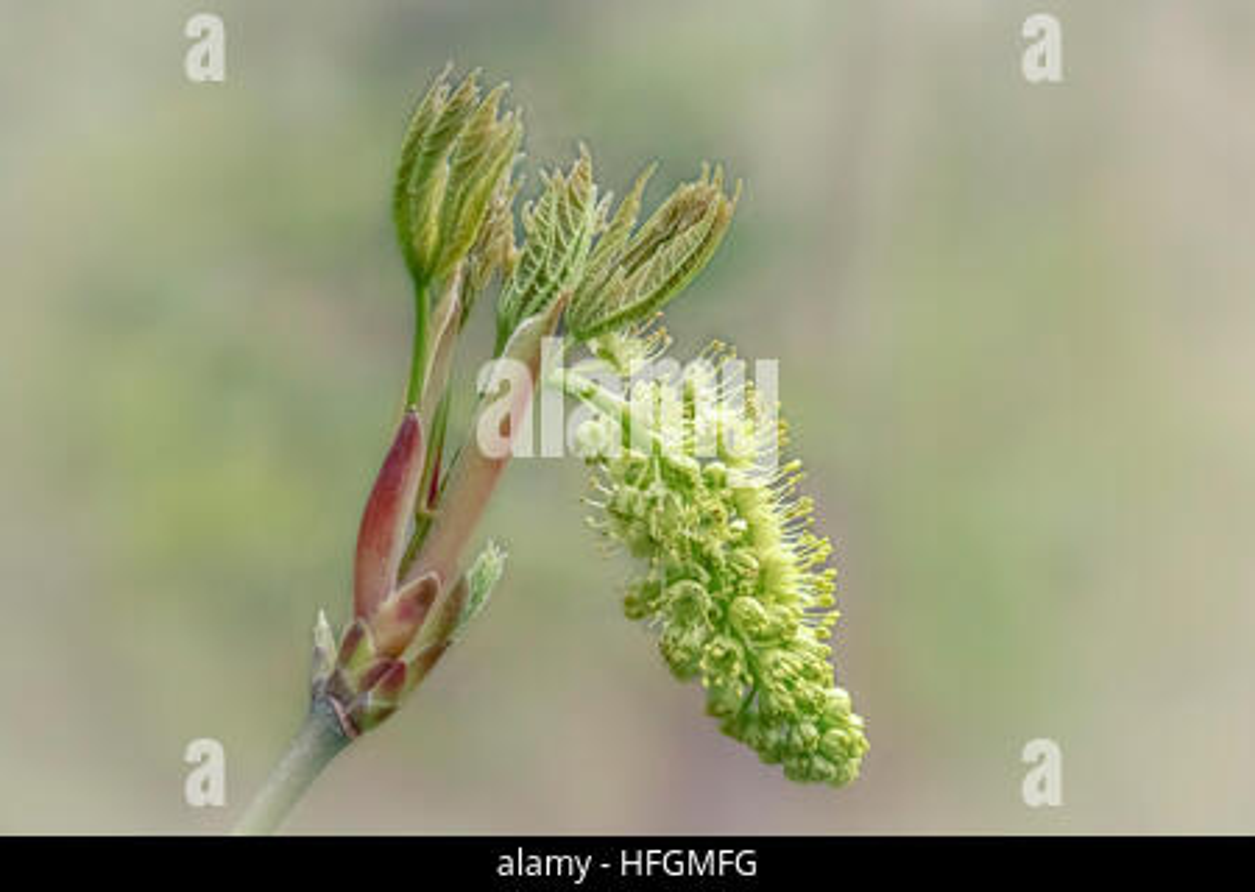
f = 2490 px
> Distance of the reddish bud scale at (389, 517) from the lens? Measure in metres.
roughly 0.337 metres
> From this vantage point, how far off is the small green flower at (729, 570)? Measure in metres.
roughly 0.357 metres
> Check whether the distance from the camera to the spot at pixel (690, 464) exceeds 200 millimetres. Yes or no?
yes
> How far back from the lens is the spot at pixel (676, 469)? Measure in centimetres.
roughly 35.7 centimetres
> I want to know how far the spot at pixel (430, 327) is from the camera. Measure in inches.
roughly 13.5 inches
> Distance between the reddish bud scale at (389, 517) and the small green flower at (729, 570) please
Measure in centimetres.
roughly 5.1 centimetres
